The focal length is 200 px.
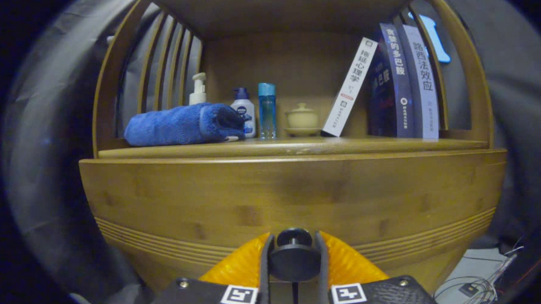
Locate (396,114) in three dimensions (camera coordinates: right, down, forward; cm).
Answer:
(21.3, -7.8, 28.5)

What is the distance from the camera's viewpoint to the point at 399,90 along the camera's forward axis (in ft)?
0.897

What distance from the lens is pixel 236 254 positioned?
0.108m

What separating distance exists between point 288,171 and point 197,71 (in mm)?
505

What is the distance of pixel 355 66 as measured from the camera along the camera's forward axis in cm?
32.1

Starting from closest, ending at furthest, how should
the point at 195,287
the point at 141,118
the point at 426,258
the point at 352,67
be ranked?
the point at 195,287 → the point at 426,258 → the point at 141,118 → the point at 352,67

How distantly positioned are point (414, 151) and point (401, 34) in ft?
0.955

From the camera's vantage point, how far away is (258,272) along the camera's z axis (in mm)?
87

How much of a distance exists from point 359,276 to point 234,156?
0.138 meters

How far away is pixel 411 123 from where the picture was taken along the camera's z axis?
0.271 m

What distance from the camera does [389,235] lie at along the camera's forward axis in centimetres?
14.4

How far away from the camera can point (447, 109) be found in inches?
9.03

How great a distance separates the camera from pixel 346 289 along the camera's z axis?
60 mm

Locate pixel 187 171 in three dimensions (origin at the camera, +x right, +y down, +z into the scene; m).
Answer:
(-0.072, 0.019, 0.160)

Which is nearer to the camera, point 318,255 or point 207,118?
point 318,255

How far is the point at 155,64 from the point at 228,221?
37.9 centimetres

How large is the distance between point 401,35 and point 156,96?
49.2cm

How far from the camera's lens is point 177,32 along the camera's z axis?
0.356 meters

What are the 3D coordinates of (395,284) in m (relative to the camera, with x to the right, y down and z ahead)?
(0.052, 0.067, 0.054)

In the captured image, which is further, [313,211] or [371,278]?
[313,211]

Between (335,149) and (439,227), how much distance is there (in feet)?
0.522

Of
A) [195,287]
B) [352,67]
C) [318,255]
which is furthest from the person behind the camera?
[352,67]

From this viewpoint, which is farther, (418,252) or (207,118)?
(207,118)
